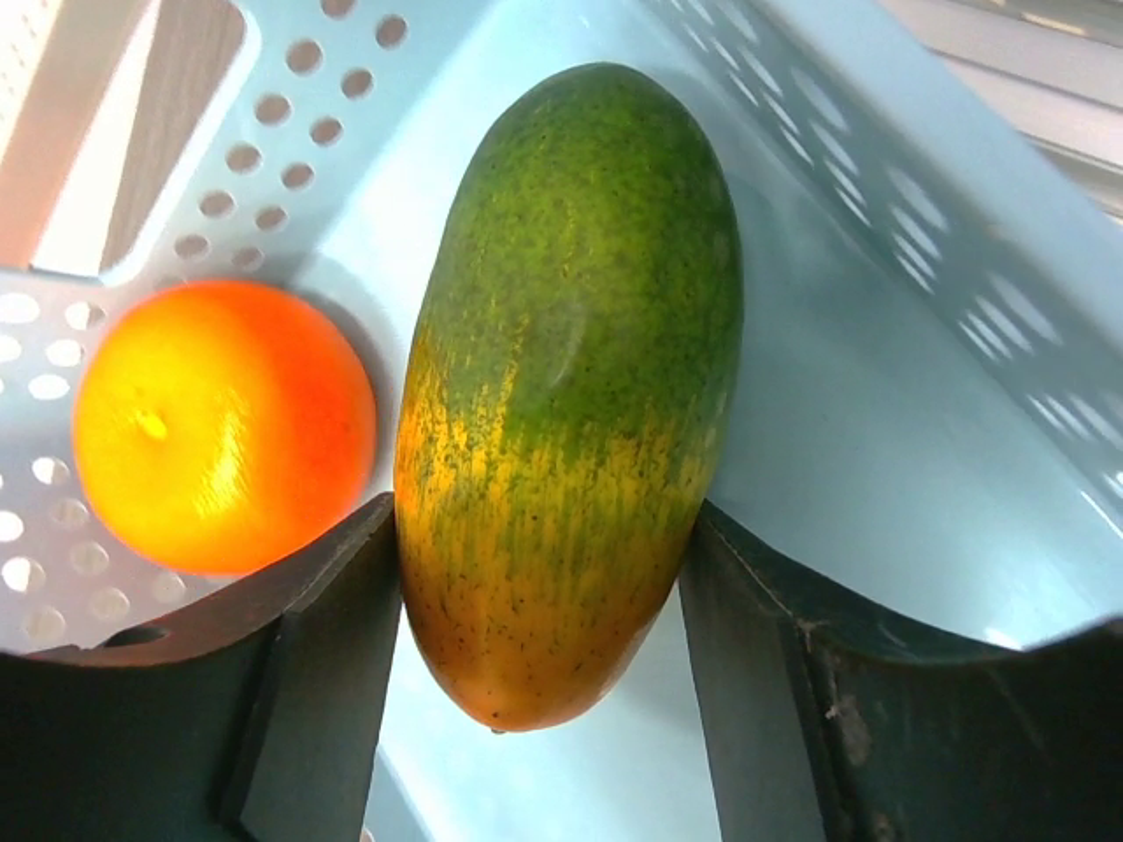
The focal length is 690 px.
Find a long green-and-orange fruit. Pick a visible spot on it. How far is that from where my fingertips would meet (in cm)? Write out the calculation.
Where the fingertips would meet: pixel (541, 511), depth ≈ 14.9 cm
Long green-and-orange fruit: pixel (571, 376), depth ≈ 9.8 cm
Ahead = object depth − fingertip depth = 9.8 − 14.9 = -5.1 cm
Right of the fingertips ≈ 0.5 cm
Down from the fingertips ≈ -2.5 cm
Total distance = √(ahead² + right² + down²) = √((-5.1)² + 0.5² + (-2.5)²) = 5.7 cm
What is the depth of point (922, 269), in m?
0.115
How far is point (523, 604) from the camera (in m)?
0.107
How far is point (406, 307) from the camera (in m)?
0.192
